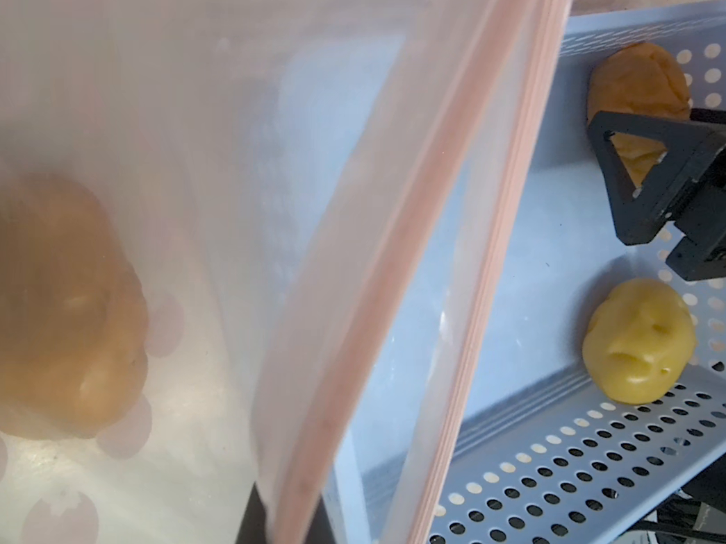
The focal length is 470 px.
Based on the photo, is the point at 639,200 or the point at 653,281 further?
the point at 653,281

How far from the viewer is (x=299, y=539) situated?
0.08m

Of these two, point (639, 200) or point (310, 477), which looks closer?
point (310, 477)

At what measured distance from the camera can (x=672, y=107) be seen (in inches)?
12.95

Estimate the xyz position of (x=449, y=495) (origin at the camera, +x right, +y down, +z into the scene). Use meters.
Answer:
(0.049, 0.128, 0.311)

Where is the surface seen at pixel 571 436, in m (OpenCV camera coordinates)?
(0.132, 0.100, 0.347)

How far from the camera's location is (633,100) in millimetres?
334

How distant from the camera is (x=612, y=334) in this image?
35.6 centimetres

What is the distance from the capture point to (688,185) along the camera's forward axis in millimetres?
264

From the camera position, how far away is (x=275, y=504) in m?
0.08

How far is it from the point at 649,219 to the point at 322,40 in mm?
192

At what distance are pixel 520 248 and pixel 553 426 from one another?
116 millimetres

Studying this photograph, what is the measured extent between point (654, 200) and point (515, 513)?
0.584 ft

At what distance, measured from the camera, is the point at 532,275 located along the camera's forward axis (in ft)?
1.17

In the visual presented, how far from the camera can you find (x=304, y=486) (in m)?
0.08

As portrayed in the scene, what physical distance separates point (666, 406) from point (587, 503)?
0.11 meters

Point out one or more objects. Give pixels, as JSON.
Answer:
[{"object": "bag", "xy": [110, 57]}]
